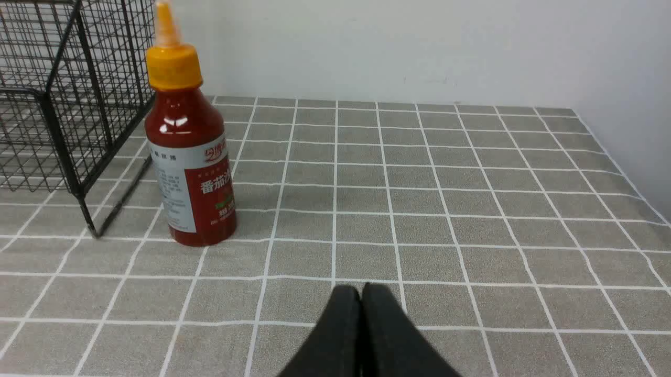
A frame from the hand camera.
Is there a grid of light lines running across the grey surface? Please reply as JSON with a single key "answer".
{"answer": "yes"}
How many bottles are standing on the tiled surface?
One bottle
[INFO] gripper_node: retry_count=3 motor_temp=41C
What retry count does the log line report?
3 retries
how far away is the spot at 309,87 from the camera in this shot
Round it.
61 centimetres
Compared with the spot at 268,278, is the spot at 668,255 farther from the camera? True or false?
true
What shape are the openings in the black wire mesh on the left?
The openings in the mesh are small rectangles.
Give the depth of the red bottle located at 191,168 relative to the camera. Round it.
33 centimetres
